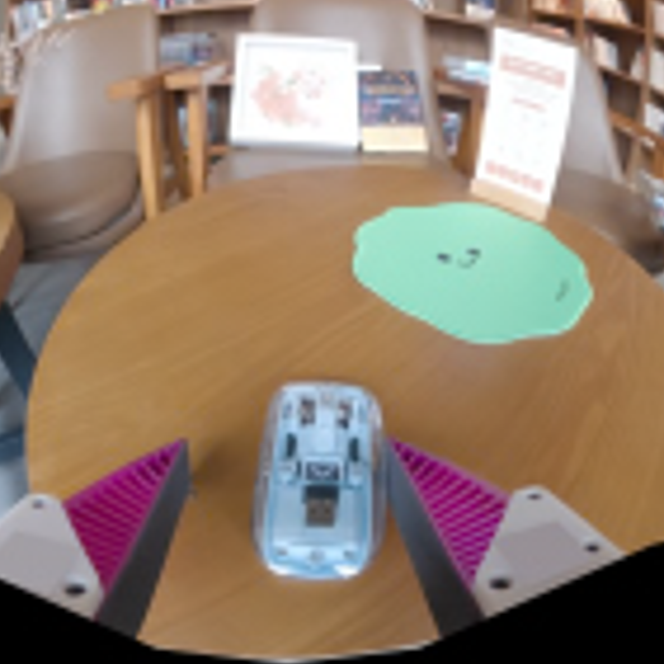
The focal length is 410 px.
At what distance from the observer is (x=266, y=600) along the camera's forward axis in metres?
0.154

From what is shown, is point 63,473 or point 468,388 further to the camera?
point 468,388

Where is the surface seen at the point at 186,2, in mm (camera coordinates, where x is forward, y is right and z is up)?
(1316, -621, 1471)

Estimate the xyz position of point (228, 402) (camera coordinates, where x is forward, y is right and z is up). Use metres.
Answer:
(0.236, -0.060, -0.042)

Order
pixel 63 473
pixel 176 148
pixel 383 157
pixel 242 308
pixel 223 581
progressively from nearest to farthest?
pixel 223 581
pixel 63 473
pixel 242 308
pixel 383 157
pixel 176 148

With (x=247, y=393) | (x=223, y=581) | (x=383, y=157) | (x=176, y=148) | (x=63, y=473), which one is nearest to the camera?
(x=223, y=581)

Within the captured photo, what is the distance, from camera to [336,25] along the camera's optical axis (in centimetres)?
83.3

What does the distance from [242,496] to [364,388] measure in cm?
9.9

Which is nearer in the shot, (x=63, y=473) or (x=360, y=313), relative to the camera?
(x=63, y=473)

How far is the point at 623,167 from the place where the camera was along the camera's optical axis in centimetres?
208.9

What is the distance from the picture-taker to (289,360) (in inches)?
10.40

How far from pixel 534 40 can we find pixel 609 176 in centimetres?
95.3

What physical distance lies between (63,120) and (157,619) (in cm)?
117.2

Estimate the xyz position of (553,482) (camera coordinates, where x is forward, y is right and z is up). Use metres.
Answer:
(0.203, 0.131, -0.090)

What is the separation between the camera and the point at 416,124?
0.866 m

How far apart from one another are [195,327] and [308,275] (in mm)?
104

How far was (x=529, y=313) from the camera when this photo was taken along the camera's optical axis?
0.315 metres

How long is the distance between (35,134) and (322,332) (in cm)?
110.5

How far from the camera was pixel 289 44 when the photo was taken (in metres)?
0.799

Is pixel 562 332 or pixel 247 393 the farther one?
pixel 562 332

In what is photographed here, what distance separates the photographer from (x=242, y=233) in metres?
0.380

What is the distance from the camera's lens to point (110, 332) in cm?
26.8

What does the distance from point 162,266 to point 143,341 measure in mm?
95
